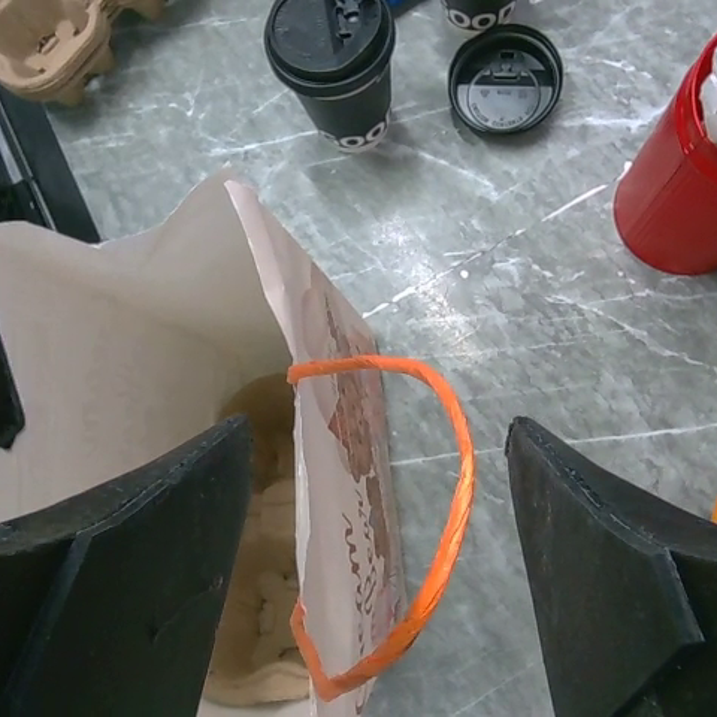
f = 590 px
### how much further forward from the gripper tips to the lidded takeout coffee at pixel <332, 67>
30.7cm.

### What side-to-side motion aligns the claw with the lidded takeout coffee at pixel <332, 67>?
Left by 4.2cm.

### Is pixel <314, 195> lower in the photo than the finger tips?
No.

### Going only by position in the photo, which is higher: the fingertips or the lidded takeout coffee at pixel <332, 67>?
The lidded takeout coffee at pixel <332, 67>.

